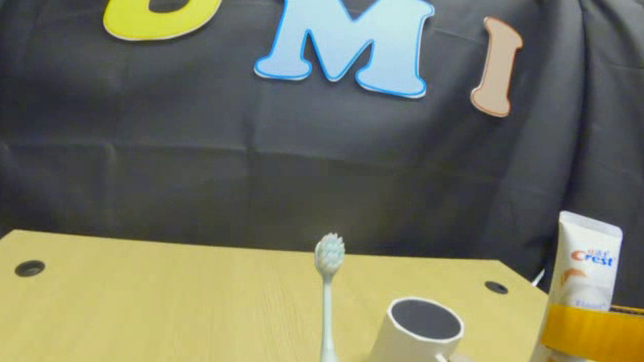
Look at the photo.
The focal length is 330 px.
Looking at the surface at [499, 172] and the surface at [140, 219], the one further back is the surface at [499, 172].
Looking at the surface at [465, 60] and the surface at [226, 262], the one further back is the surface at [465, 60].
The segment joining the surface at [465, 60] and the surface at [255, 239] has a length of 29.4 inches.
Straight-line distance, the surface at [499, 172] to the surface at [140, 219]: 37.7 inches.
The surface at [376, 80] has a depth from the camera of 28.9 inches.
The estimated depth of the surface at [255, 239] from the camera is 30.1 inches.
